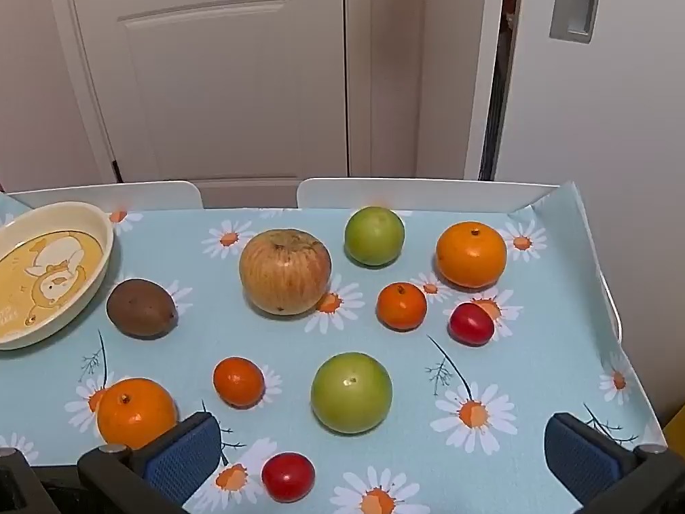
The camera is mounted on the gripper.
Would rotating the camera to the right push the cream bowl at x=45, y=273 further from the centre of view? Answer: Yes
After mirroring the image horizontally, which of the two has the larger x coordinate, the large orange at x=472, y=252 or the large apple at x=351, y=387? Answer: The large apple
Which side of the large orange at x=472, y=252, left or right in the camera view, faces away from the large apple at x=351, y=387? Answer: Right
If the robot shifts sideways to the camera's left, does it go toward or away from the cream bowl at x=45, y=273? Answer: Toward
